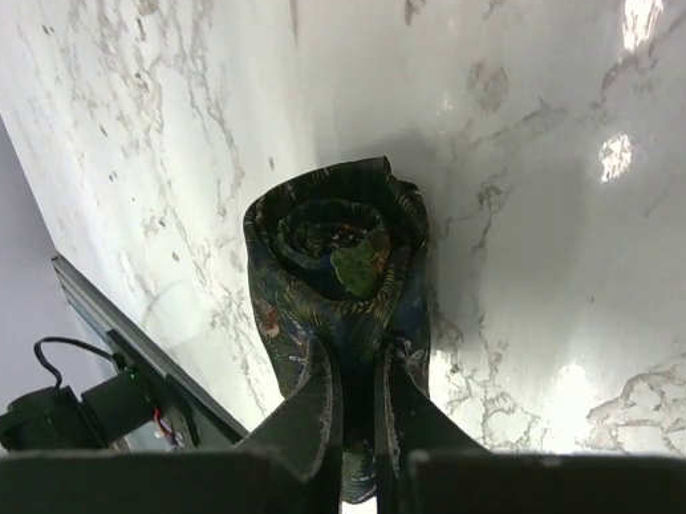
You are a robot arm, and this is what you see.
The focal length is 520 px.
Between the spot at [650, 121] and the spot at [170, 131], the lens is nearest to the spot at [650, 121].
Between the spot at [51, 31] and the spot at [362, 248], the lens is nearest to the spot at [362, 248].
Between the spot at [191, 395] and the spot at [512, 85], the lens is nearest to the spot at [512, 85].
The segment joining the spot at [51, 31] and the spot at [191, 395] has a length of 31.3 centimetres.
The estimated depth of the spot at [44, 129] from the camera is 50.4 centimetres.
